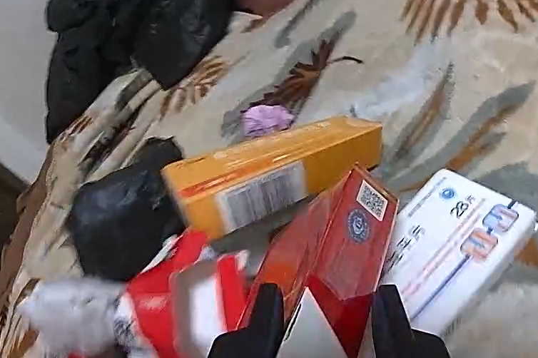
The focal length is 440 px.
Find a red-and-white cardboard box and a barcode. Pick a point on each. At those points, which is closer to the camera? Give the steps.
Red-and-white cardboard box: pixel (339, 262), depth ~ 13.0 cm
Barcode: pixel (275, 176), depth ~ 19.8 cm
Comparison: 13.0 < 19.8
Answer: red-and-white cardboard box
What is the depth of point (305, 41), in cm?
39.0
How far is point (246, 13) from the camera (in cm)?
57.3
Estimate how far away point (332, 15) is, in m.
0.391
